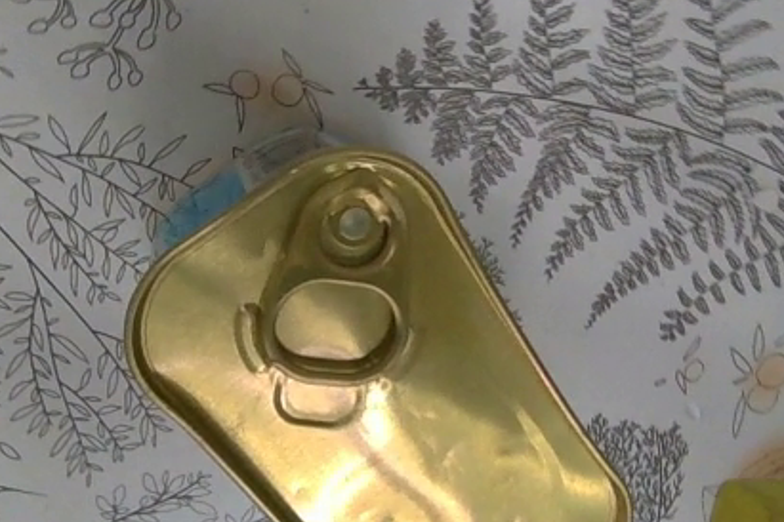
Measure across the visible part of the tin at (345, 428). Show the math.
True size ≈ 5.2 cm
Endpoints: (253, 496), (505, 312)
Size in the image = √((505 - 253)² + (496 - 312)²) = 312 px
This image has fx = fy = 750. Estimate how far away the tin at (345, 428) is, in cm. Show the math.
Distance = focal length × true size / size in the image = 750 × 5.2 / 312 = 12.5 cm
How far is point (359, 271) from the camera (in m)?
0.115
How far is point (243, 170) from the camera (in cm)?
15.3
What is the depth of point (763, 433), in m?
0.204
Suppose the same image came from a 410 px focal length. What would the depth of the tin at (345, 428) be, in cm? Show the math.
Distance = focal length × true size / size in the image = 410 × 5.2 / 312 = 6.8 cm
